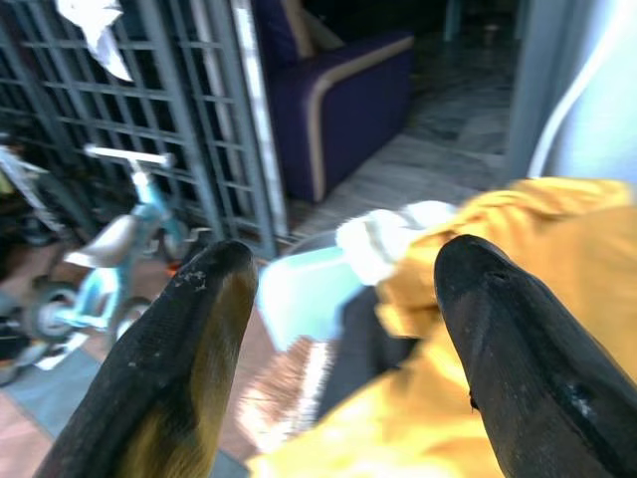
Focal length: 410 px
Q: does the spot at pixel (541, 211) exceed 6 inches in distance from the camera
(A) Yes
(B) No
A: A
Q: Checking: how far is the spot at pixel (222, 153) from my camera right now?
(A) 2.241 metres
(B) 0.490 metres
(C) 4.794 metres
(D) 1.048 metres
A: D
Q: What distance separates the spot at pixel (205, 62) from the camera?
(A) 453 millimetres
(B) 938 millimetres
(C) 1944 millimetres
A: B
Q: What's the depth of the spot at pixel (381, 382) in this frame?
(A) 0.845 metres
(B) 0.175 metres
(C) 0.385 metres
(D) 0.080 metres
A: B
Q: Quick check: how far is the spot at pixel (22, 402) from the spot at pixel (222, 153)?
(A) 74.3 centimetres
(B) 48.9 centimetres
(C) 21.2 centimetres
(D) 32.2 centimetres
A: A
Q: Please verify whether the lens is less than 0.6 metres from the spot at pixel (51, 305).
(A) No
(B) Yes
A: A
